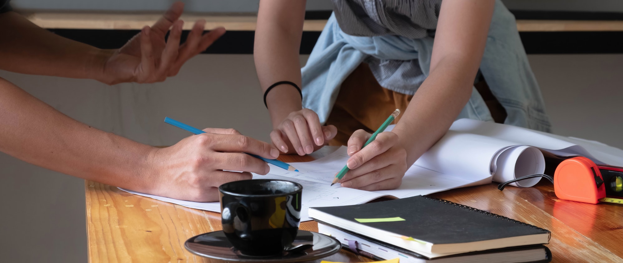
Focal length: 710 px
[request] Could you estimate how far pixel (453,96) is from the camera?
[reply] Somewhere near 108.5 cm.
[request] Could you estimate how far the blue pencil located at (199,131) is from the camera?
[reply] Somewhere near 93.1 cm.
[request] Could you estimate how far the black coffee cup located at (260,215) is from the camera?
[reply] Somewhere near 62.9 cm.
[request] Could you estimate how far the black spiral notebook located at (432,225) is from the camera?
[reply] Somewhere near 67.9 cm.
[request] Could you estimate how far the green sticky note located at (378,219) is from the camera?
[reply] Somewhere near 69.7 cm.
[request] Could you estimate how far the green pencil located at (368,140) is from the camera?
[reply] Somewhere near 93.7 cm.
